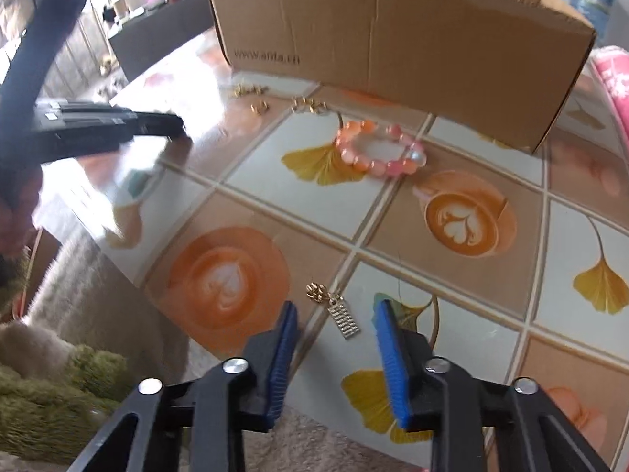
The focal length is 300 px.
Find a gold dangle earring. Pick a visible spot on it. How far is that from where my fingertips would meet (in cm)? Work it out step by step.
Where the fingertips would meet: at (343, 320), depth: about 12.9 cm
Gold dangle earring: at (344, 319), depth: about 13.1 cm
Forward = object depth - fingertip depth = 13.1 - 12.9 = 0.2 cm
Right of the fingertips: about 0.1 cm
Down from the fingertips: about 0.0 cm
Distance = sqrt(forward^2 + right^2 + down^2) = sqrt(0.2^2 + 0.1^2 + 0.0^2) = 0.2 cm
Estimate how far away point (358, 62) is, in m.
0.20
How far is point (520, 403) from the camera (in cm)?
5.4
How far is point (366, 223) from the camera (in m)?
0.16
